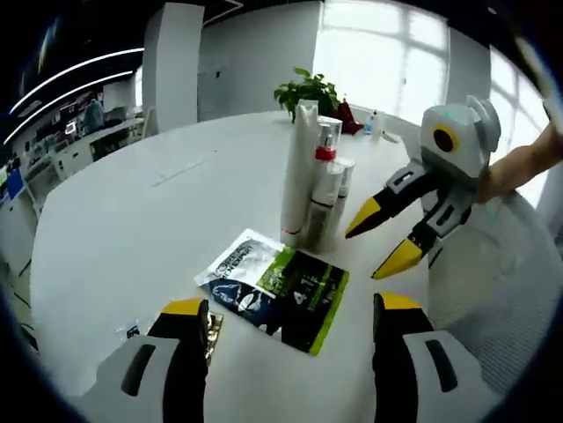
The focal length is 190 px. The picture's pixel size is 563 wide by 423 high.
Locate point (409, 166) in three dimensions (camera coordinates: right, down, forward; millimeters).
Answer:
(137, -48, 168)

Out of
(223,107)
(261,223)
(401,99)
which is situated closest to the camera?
(261,223)

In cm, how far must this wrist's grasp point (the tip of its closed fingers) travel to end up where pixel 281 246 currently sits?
13.0

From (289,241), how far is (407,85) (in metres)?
2.52

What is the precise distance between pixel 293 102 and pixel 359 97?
1629mm

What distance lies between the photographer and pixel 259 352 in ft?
0.46

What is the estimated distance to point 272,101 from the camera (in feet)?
8.05

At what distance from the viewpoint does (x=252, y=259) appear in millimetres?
231

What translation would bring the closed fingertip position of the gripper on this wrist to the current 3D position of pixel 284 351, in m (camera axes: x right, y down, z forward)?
(0.002, 0.086, 0.020)

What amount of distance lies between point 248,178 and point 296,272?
260mm

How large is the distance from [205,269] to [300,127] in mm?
196

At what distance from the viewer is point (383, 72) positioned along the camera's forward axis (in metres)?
1.59

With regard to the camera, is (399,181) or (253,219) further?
(253,219)

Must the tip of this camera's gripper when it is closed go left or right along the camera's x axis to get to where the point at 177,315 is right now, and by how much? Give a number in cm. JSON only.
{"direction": "left", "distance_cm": 5.3}

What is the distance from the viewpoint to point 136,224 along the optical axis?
0.26 meters

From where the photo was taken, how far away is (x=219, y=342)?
0.14 metres

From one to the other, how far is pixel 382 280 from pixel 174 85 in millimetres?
3062

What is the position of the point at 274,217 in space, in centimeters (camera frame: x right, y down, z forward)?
(-1.9, 1.0, 31.0)

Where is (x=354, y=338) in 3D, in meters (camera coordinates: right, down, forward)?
(0.075, 0.137, 0.156)

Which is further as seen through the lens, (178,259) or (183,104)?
(183,104)

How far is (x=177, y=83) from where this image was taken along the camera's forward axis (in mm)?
1889

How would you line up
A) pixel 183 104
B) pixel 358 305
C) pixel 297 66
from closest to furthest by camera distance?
1. pixel 358 305
2. pixel 297 66
3. pixel 183 104

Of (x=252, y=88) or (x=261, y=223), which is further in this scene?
(x=252, y=88)

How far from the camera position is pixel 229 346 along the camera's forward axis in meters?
0.14

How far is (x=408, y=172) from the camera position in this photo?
0.17 meters

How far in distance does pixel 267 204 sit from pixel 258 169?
154 mm

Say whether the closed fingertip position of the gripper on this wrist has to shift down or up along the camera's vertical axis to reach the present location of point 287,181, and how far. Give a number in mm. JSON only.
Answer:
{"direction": "up", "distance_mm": 82}
